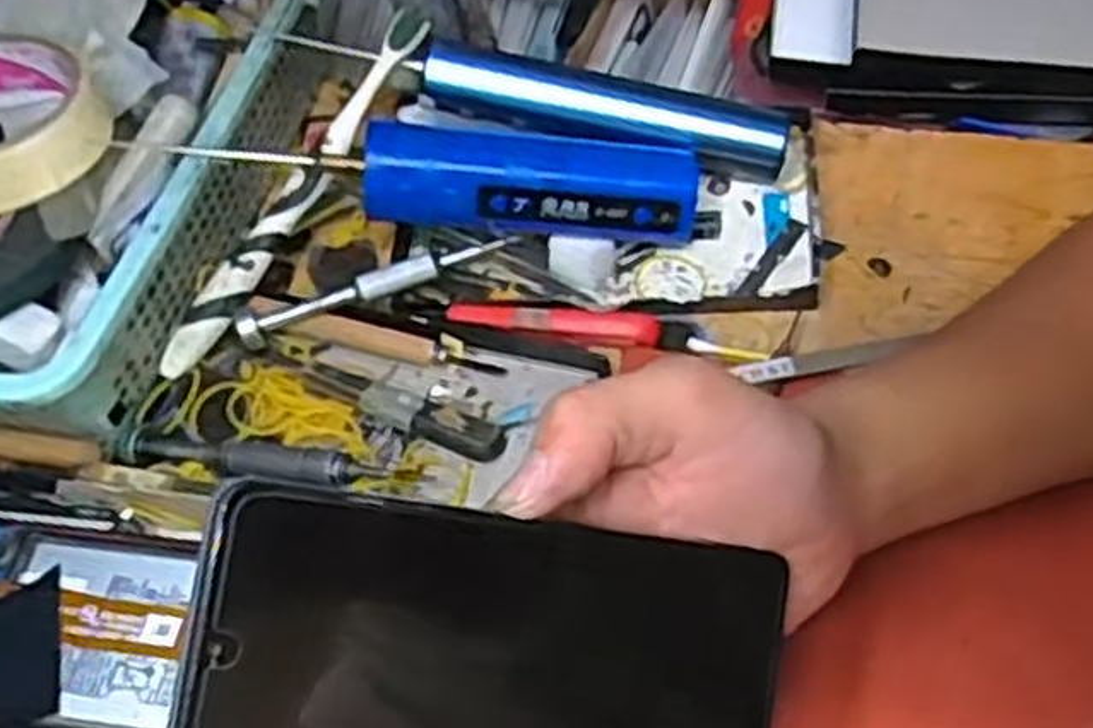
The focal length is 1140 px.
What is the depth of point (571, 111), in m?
0.478
